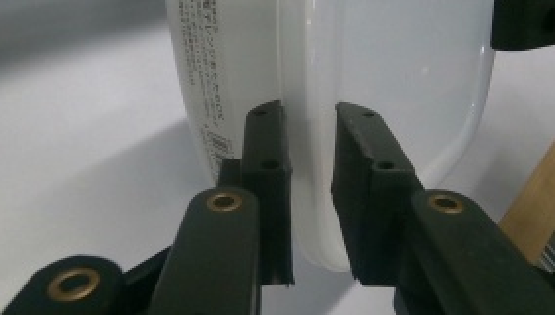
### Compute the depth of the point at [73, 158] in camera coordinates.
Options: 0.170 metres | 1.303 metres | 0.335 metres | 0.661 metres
0.170 metres

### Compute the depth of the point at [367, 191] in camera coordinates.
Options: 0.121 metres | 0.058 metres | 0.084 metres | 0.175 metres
0.084 metres

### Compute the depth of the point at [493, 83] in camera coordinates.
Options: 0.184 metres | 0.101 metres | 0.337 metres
0.337 metres

